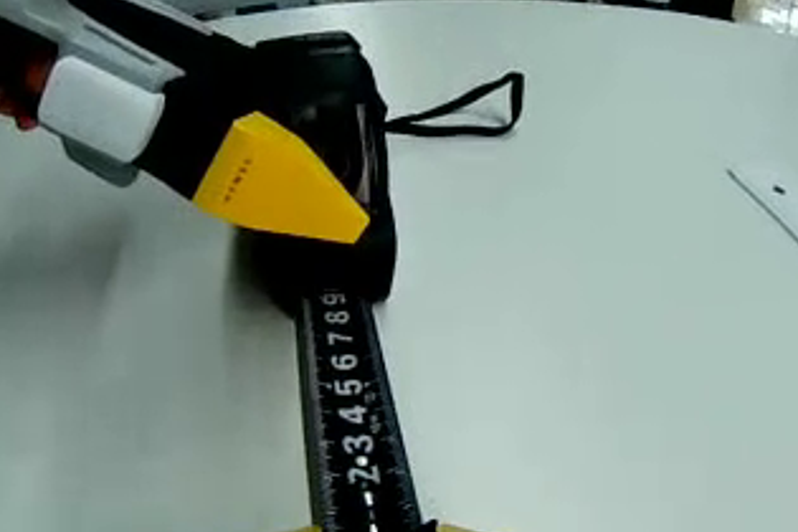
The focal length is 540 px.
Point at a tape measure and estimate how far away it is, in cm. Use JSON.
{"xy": [361, 485], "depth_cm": 12.3}
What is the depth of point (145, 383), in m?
0.168
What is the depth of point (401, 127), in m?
0.300
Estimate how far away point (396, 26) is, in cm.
49.2
